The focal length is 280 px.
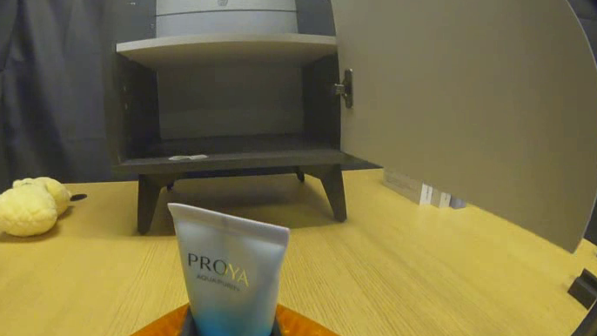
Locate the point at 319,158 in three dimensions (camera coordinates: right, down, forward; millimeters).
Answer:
(31, -15, 409)

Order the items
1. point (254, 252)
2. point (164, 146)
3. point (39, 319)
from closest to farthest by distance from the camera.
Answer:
point (254, 252), point (39, 319), point (164, 146)

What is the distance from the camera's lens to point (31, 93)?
22.51 inches

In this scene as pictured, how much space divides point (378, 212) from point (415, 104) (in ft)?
0.990

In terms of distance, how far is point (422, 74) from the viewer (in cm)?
24.1

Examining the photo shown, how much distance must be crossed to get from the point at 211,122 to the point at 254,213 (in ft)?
0.890

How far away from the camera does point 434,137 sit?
23.9 cm

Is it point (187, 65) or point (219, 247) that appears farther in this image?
point (187, 65)

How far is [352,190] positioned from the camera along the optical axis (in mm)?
654

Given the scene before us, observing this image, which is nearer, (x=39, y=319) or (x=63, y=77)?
(x=39, y=319)

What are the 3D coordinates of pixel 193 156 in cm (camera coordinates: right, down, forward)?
(-15.1, -2.1, 39.4)

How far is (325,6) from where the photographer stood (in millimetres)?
450

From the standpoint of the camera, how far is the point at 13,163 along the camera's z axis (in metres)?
0.546

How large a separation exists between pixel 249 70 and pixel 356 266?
1.711 ft

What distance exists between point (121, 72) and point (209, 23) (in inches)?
13.81

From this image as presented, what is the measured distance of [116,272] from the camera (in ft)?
0.912

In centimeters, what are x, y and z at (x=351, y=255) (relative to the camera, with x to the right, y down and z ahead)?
(7.4, 13.0, 35.9)

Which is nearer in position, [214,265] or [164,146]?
[214,265]

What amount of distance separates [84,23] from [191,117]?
25.44 inches

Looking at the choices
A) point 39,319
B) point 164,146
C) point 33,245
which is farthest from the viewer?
point 164,146

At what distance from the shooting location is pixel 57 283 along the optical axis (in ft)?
0.738

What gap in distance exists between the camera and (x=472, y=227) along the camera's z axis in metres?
0.439

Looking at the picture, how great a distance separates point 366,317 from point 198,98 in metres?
0.579
